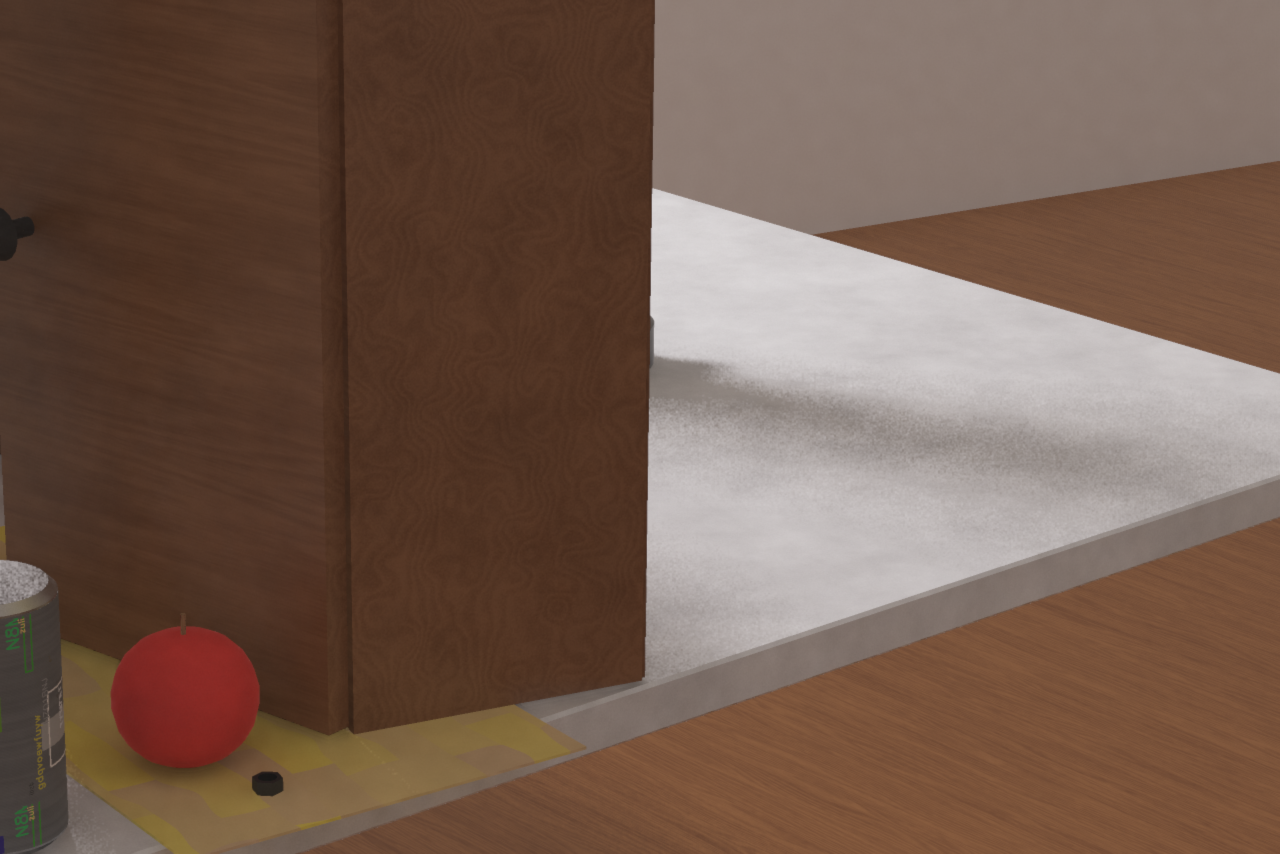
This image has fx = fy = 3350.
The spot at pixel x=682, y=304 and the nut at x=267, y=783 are 85 cm apart.
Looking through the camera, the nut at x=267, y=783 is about 156 cm away.
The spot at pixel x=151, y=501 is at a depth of 167 cm.
